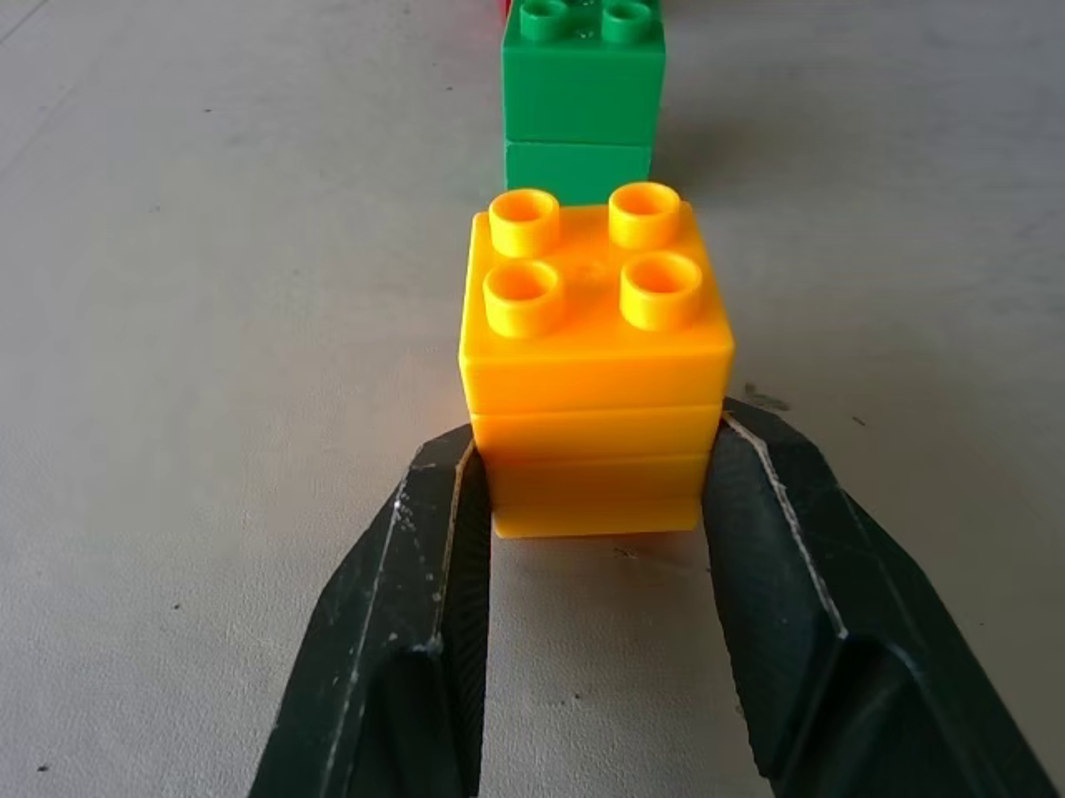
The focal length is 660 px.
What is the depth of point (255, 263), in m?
0.14
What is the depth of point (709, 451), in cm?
9.0
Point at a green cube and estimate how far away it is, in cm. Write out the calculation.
Location: (583, 59)
Edges: (503, 73), (663, 73)
Span in the image = 663 − 503 = 160 px
Actual span ≈ 3.1 cm
Depth = focal length × actual span / span in the image = 660 × 3.1 / 160 = 12.8 cm
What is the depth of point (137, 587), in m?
0.10
